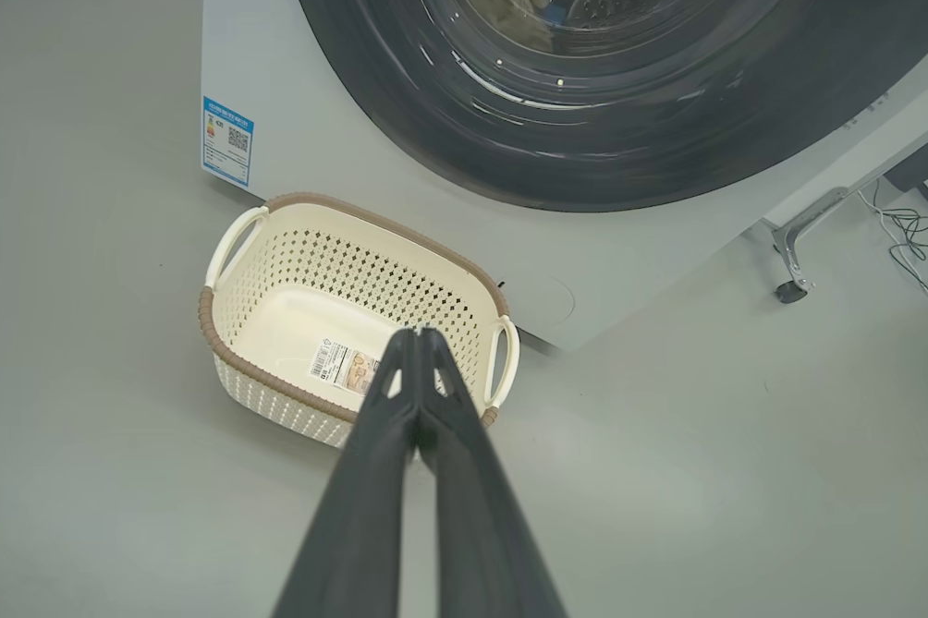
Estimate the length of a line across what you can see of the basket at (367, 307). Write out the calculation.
Physical size ≈ 24.0 cm
Opposite edges: (312, 437), (402, 227)
Size in pixels = √((402 − 312)² + (437 − 227)²) = 228 px
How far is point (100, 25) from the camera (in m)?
0.75
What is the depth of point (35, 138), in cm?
57.9
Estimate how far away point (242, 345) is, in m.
0.51
